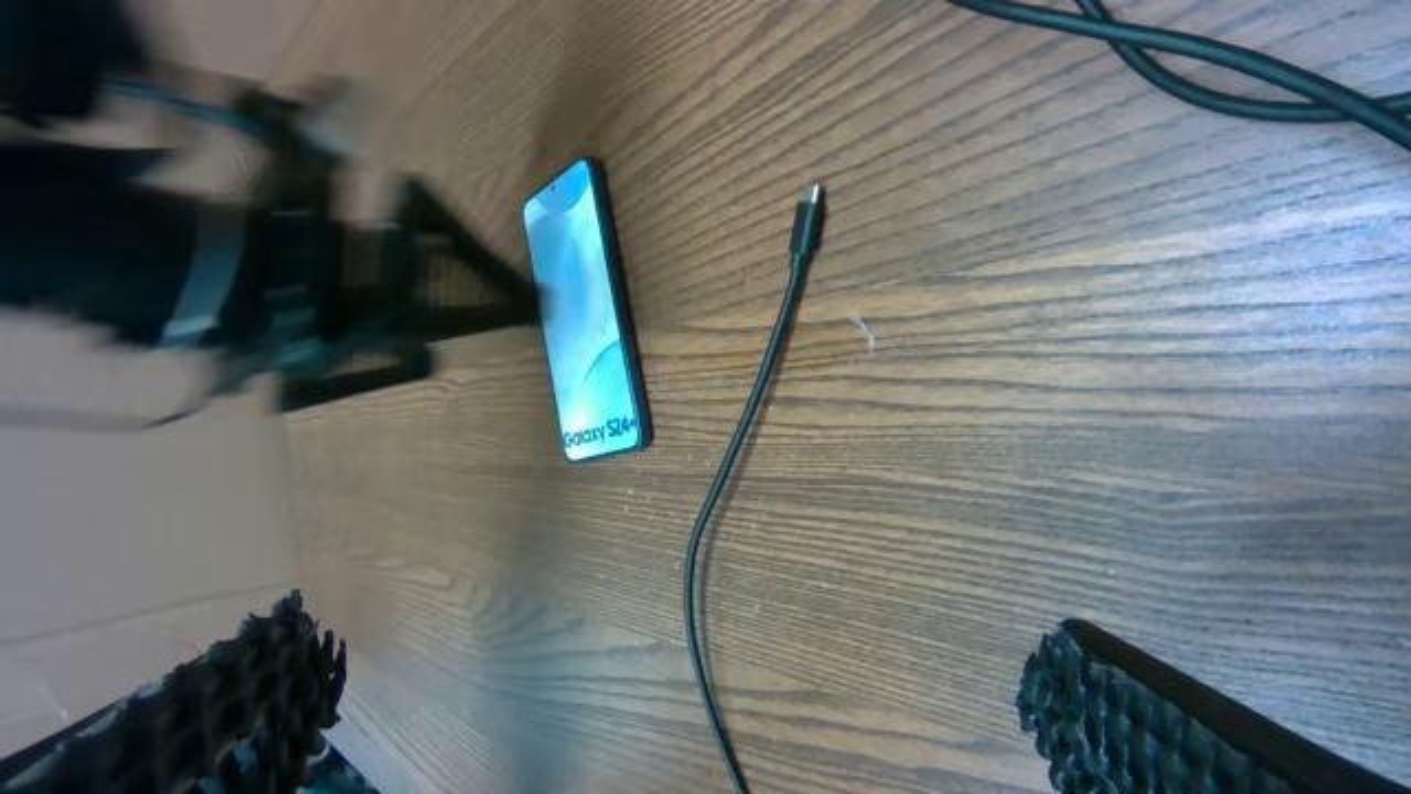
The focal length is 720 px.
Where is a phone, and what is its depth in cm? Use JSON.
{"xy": [589, 342], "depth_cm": 38.1}
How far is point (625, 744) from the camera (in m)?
0.407
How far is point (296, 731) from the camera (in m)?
0.085
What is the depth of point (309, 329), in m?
0.251
